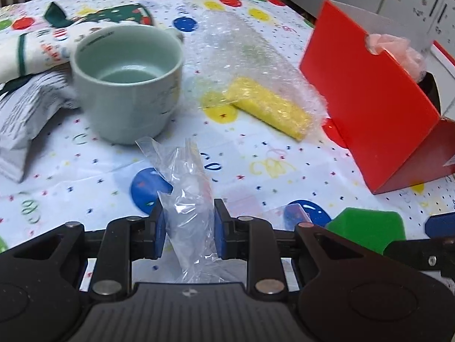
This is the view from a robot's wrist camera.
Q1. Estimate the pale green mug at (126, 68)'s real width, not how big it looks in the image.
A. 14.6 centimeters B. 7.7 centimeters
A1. B. 7.7 centimeters

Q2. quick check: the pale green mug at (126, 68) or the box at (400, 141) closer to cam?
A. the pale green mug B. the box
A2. B. the box

